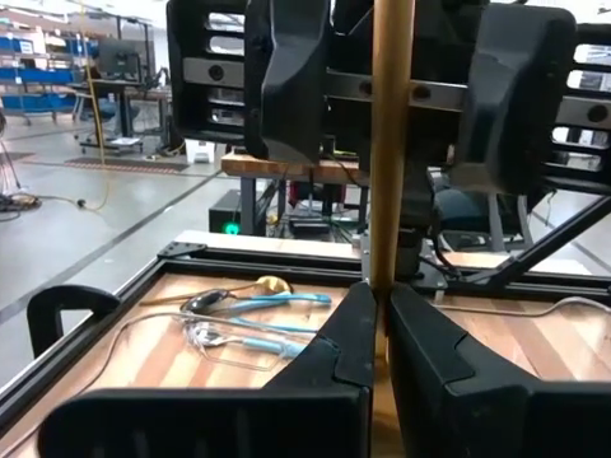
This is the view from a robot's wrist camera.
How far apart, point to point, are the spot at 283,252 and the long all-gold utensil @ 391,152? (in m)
0.62 metres.

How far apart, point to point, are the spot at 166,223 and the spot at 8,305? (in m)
1.33 metres.

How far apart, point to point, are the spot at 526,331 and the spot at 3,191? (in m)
4.21 metres.

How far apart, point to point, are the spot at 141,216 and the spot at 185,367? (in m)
3.26 metres.

